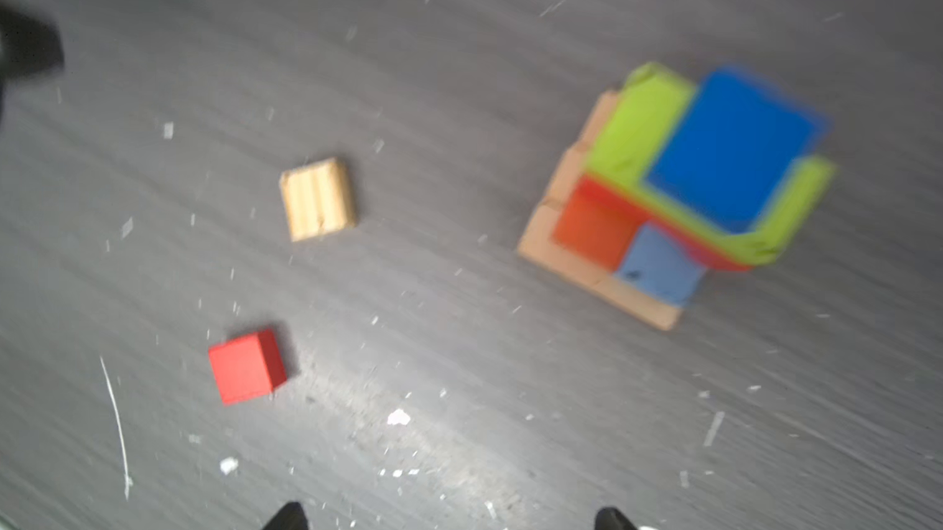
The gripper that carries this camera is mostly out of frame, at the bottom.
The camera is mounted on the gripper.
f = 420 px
Query: For the fingers to point straight at the tan block at (317, 196), how much horizontal and vertical travel is needed?
Result: 6.5 centimetres to the left and 3.2 centimetres up, roughly.
Query: Is the gripper more to the left than the lime green block at (657, 94) is? (Y/N)
Result: Y
Query: What's the forward offset of the lime green block at (657, 94) from the fingertips along the tool axis?
Result: Approximately 6.8 centimetres.
Query: can u tell if the red block at (247, 359) is left or right of gripper
Result: Left.
Query: Distance the end effector must still advance to draw even with the red block at (247, 359)?
Result: 11.9 centimetres.
